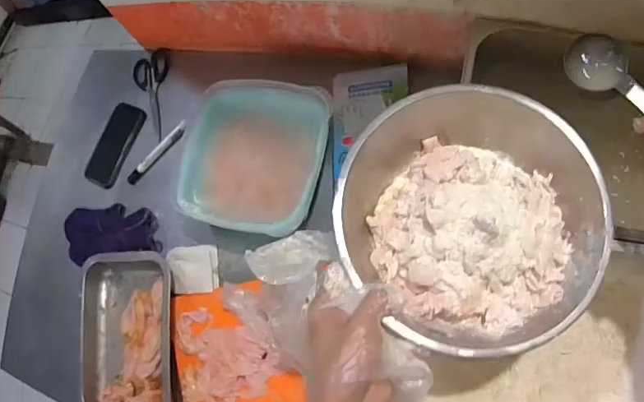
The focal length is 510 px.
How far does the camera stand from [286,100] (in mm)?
707

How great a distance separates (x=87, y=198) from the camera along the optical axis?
2.719 feet

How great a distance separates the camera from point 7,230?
7.252ft

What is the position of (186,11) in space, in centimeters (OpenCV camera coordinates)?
(-23.1, -30.0, 75.6)

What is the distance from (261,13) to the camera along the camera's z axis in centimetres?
71.9

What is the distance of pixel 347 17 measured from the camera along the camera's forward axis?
26.74 inches

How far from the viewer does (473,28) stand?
62.2cm

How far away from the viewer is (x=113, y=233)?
76.9 cm

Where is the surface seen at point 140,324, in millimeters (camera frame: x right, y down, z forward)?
(-273, 176, 693)

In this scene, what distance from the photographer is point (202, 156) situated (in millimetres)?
734

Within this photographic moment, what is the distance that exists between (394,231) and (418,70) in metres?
0.359

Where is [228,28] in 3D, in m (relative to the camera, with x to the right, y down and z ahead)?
(-0.158, -0.272, 0.767)

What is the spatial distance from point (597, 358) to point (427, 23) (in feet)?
1.664

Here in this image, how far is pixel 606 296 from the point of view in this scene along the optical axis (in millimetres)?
572
